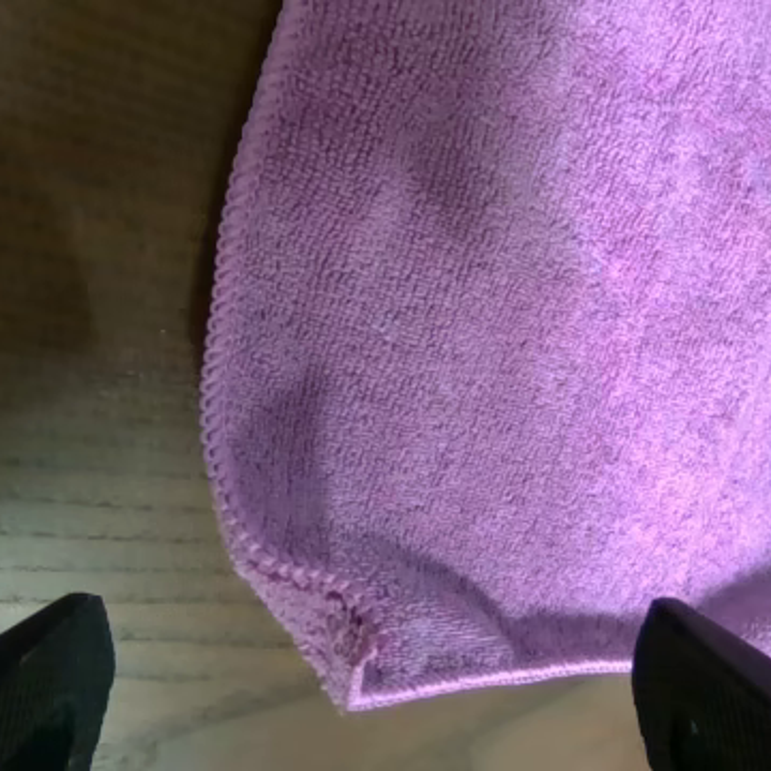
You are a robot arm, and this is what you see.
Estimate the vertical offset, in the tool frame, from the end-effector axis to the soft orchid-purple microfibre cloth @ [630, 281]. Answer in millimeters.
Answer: 15 mm up
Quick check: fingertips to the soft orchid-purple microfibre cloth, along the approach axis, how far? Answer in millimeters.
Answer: approximately 110 mm
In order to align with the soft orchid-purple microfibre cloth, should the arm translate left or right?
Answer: right
